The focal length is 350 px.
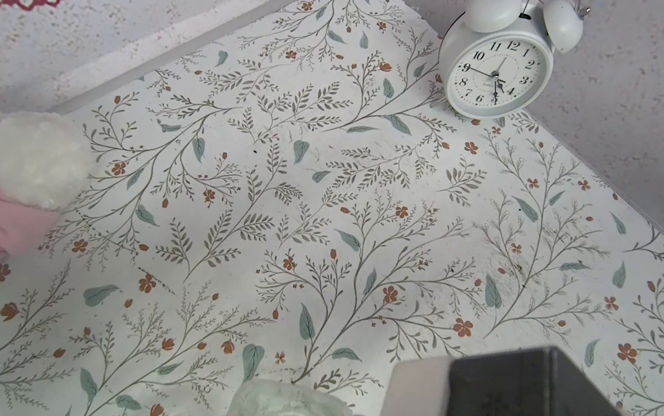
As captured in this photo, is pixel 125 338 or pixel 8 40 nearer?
pixel 125 338

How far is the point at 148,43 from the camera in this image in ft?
1.484

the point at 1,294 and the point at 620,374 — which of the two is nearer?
the point at 1,294

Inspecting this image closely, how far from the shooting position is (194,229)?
348mm

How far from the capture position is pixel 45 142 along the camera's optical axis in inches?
10.71

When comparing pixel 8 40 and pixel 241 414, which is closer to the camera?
pixel 241 414

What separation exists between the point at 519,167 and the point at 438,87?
0.135 metres

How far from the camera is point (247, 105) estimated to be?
1.391 ft

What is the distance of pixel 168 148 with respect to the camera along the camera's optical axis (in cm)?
38.4

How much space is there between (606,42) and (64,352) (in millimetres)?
642

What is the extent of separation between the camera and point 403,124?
1.460ft

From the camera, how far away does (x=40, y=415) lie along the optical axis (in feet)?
0.850

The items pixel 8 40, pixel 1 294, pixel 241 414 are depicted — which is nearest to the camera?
pixel 241 414

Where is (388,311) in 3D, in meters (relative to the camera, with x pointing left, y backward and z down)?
(-0.052, -0.343, 0.094)

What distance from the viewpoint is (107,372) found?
0.281m

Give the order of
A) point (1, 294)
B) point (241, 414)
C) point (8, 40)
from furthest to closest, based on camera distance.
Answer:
point (8, 40) → point (1, 294) → point (241, 414)

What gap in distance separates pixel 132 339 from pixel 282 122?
0.268m

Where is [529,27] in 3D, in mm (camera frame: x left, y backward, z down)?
(-191, -382, -164)

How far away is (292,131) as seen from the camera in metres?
0.417

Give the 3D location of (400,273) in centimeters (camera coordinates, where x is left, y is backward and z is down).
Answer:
(-6.7, -36.2, 6.3)

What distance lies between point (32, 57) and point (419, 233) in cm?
46.4

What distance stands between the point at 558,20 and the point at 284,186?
0.305 metres

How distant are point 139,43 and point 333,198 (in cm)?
31.9
